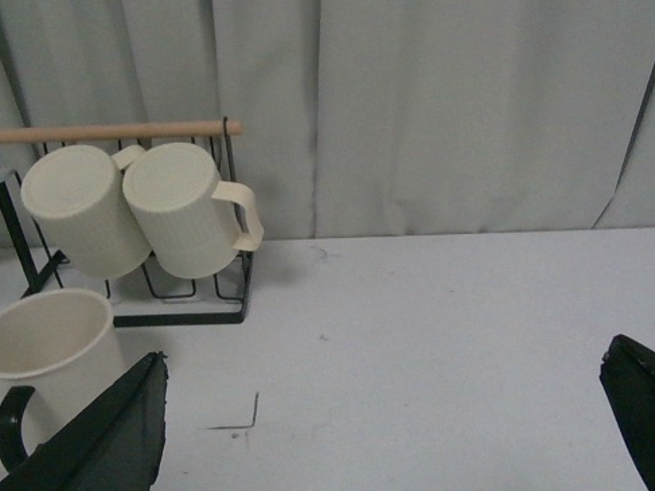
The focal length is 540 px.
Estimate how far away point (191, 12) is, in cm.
46.5
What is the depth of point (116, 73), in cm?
50.6
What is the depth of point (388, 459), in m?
0.379
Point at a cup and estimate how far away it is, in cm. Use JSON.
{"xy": [179, 201], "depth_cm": 40.8}
